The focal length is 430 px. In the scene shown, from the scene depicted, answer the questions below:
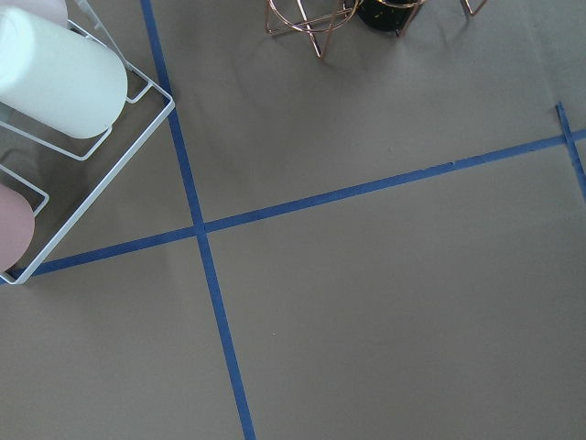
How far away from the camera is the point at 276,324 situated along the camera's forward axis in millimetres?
411

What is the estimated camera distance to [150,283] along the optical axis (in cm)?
40.6

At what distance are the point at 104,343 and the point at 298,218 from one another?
216 mm

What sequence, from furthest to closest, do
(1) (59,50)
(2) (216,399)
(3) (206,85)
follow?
(3) (206,85) > (2) (216,399) > (1) (59,50)

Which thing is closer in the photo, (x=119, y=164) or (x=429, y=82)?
(x=119, y=164)

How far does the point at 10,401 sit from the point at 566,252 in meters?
0.559

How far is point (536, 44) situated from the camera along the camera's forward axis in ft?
1.525

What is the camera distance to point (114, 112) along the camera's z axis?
0.327 metres

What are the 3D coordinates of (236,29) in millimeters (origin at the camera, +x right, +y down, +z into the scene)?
(-59, -199, 440)

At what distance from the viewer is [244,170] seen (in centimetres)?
42.5

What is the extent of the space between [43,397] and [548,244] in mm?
515

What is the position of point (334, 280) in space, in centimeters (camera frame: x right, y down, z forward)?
(4.1, 5.8, 42.0)

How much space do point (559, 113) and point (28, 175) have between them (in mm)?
548

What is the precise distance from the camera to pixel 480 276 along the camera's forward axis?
43.2 cm

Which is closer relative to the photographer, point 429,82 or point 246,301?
point 246,301

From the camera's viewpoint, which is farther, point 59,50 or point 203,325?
point 203,325

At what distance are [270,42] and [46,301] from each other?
0.335 metres

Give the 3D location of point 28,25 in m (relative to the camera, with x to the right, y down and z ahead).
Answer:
(-0.166, -0.124, 0.266)

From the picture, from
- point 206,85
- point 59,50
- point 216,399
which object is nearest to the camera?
point 59,50

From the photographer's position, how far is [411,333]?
42.0 centimetres

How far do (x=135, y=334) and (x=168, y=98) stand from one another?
23.1 cm

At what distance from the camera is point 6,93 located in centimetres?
27.3

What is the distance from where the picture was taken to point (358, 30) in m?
0.450
